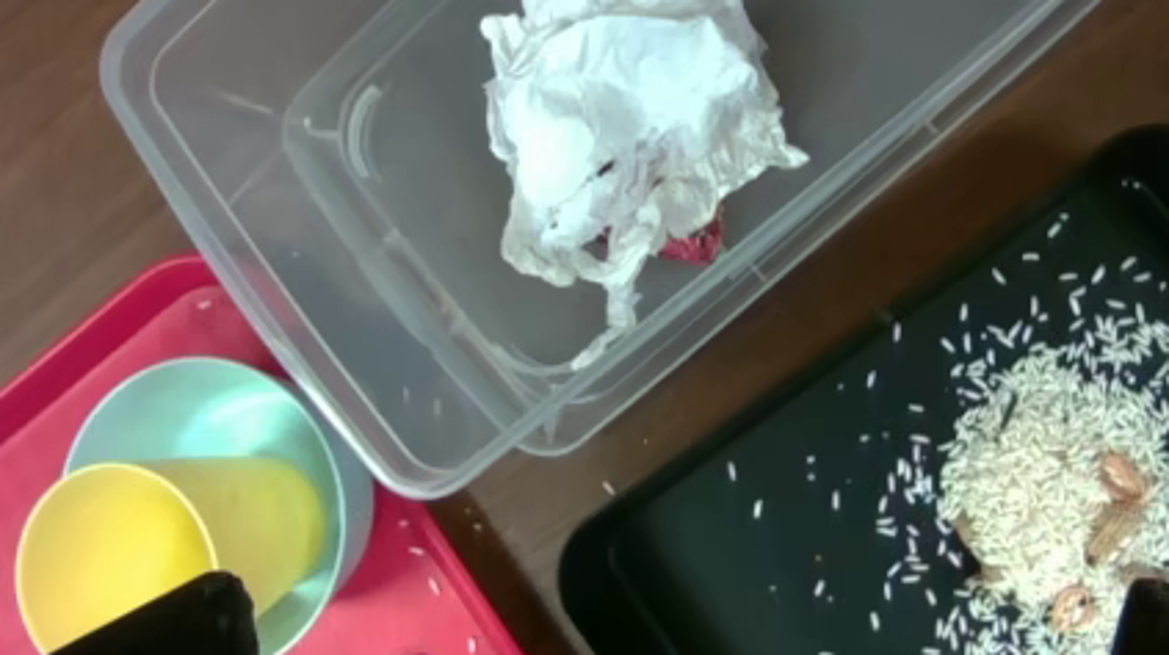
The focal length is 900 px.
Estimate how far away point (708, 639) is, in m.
0.349
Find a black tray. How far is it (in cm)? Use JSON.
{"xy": [706, 625], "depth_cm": 34.9}
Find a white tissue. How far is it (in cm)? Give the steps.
Position in the image: (631, 95)
Opposite edges: (500, 157), (758, 56)
Span in pixels = sqrt((758 - 500)**2 + (157 - 56)**2) = 277 px
Actual span ~ 9.9 cm
Distance from the camera = focal length * actual span / span in pixels = 900 * 9.9 / 277 = 32.2 cm
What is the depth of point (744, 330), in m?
0.353
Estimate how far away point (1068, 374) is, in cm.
33.0
